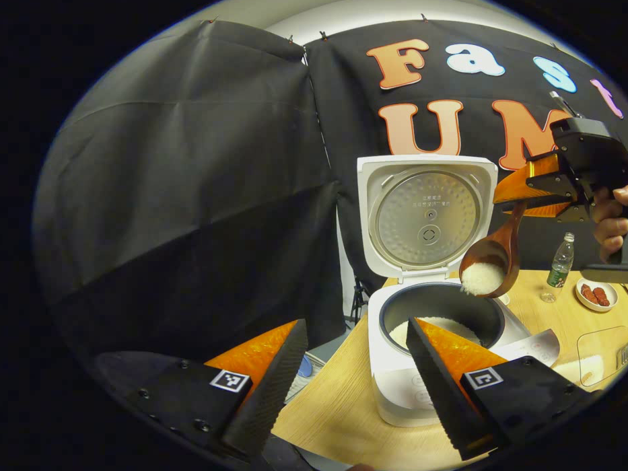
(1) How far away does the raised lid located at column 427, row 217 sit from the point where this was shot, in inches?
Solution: 13.2 in.
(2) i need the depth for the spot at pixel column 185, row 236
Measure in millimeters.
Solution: 471 mm.
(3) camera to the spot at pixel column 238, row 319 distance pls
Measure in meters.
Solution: 0.622 m.
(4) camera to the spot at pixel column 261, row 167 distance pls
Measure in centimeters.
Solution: 65.5 cm.
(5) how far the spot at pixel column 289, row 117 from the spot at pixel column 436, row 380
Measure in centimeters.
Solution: 93.0 cm.
